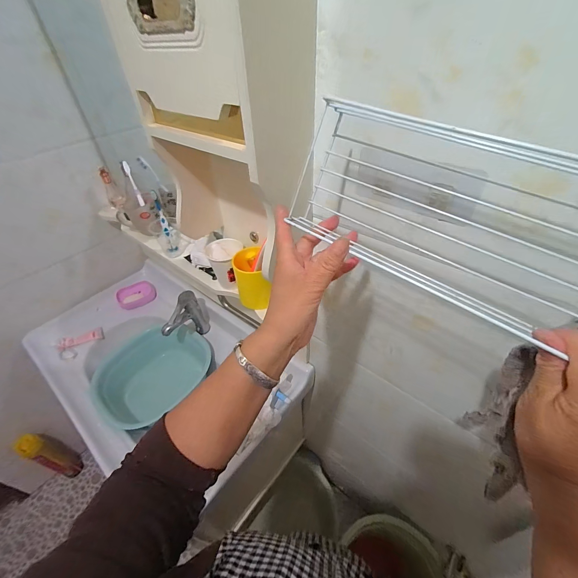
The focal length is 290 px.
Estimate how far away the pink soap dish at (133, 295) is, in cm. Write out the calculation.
Edge pixels: (117, 301), (155, 288)
Actual span ≈ 14.6 cm
Span in the image = √((155 - 117)² + (301 - 288)²) = 40 px
Depth = focal length × actual span / span in the image = 290 × 14.6 / 40 = 105.8 cm
